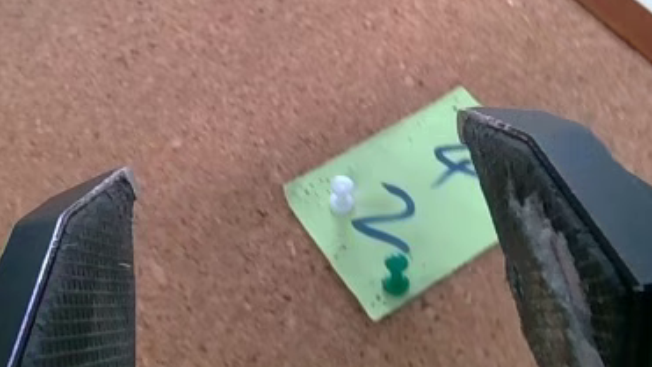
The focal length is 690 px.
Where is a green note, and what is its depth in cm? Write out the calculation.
Location: (419, 220)
Opposite edges: (374, 138), (450, 273)
Span in the image = sqrt((450 - 374)**2 + (273 - 138)**2) = 155 px
Physical span ~ 5.3 cm
Distance = focal length * physical span / span in the image = 690 * 5.3 / 155 = 23.6 cm
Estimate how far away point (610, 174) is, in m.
0.070
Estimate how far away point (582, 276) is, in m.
0.067
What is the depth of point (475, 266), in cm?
22.1
